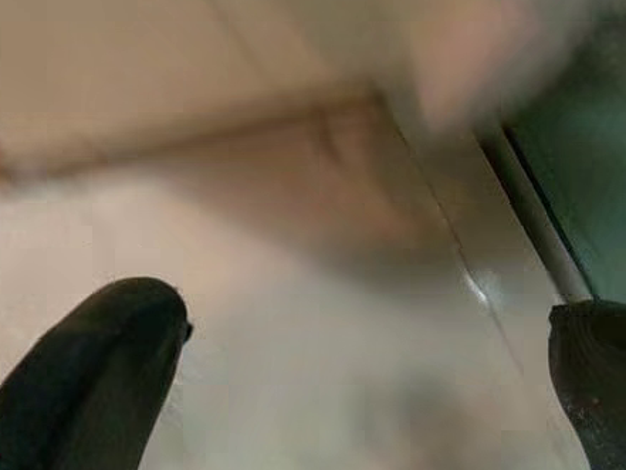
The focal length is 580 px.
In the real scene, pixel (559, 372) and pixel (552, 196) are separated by 0.93 m, point to point.
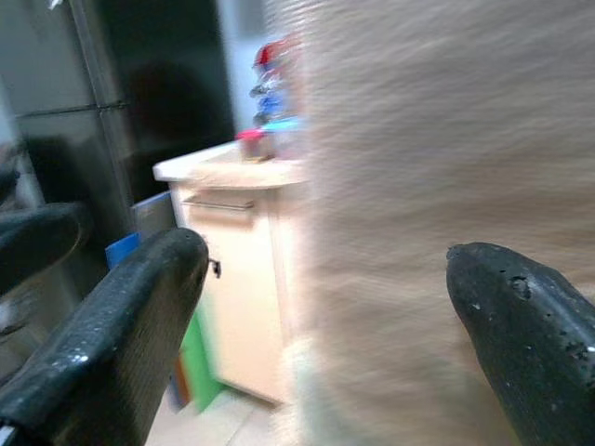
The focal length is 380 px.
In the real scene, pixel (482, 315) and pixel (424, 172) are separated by 0.04 m, point to point.
